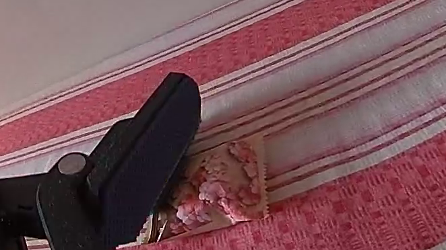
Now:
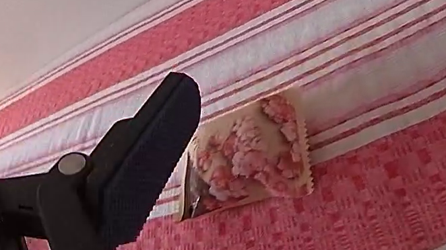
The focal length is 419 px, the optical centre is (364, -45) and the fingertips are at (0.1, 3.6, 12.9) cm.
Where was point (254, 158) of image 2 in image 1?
[218, 187]
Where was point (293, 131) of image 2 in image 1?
[254, 169]
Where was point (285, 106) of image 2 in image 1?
[248, 150]
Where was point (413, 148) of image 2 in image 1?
[357, 190]
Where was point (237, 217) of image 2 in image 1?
[200, 247]
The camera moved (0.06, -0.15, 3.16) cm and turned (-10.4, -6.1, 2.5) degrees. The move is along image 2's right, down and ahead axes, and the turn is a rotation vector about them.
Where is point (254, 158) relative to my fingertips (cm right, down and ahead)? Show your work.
Same point in image 1: (218, 187)
Lens distortion: too large to triangulate
Depth by eye ≈ 14.7 cm
Right of the camera ≈ -4.4 cm
Down from the camera ≈ 8.1 cm
Offset = (right, down, depth) - fingertips = (-4.4, 8.1, 14.7) - (0.1, 3.6, 12.9) = (-4.5, 4.5, 1.8) cm
If I closed now, would that point be between the fingertips? no
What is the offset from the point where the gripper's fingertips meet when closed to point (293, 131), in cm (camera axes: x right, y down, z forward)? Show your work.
Same point in image 1: (254, 169)
Lens distortion: too large to triangulate
Depth by eye ≈ 16.5 cm
Right of the camera ≈ -3.0 cm
Down from the camera ≈ 7.5 cm
Offset = (right, down, depth) - fingertips = (-3.0, 7.5, 16.5) - (0.1, 3.6, 12.9) = (-3.1, 3.9, 3.6) cm
If I closed now, would that point be between the fingertips? no
